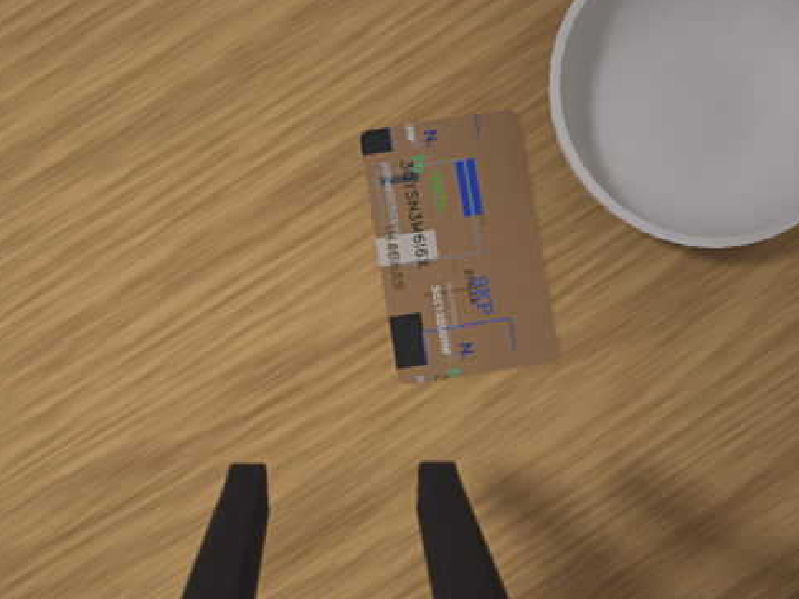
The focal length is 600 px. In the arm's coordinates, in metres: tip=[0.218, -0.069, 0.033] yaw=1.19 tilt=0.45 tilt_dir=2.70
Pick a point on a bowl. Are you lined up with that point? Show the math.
Bowl: pixel (707, 94)
Going straight down, the gripper lands at: (335, 442)
Offset right in the image ≈ 0.125 m
Offset up in the image ≈ 0.113 m
Image right, in the arm's axes = (cos(yaw), sin(yaw)) = (cos(1.19), sin(1.19)) = (0.372, 0.928)
Image up, in the arm's axes = (-sin(yaw), cos(yaw)) = (-0.928, 0.372)
Move = offset right * image right + offset up * image up = 0.125 * (0.372, 0.928) + 0.113 * (-0.928, 0.372) = (-0.058, 0.158) m
New position = tip + move = (0.218, -0.069) + (-0.058, 0.158) = (0.160, 0.089) m
Distance to move = sqrt((-0.058)^2 + 0.158^2) = 0.168 m
Lined up (within 0.02 m)? 0.168 >= 0.02, so no
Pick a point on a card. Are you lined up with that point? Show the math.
Card: pixel (458, 246)
Going straight down, the gripper lands at: (335, 442)
Offset right in the image ≈ 0.041 m
Offset up in the image ≈ 0.064 m
Image right, in the arm's axes = (cos(yaw), sin(yaw)) = (cos(1.19), sin(1.19)) = (0.372, 0.928)
Image up, in the arm's axes = (-sin(yaw), cos(yaw)) = (-0.928, 0.372)
Move = offset right * image right + offset up * image up = 0.041 * (0.372, 0.928) + 0.064 * (-0.928, 0.372) = (-0.044, 0.062) m
New position = tip + move = (0.218, -0.069) + (-0.044, 0.062) = (0.174, -0.007) m
Distance to move = sqrt((-0.044)^2 + 0.062^2) = 0.076 m
Lined up (within 0.02 m)? 0.076 >= 0.02, so no
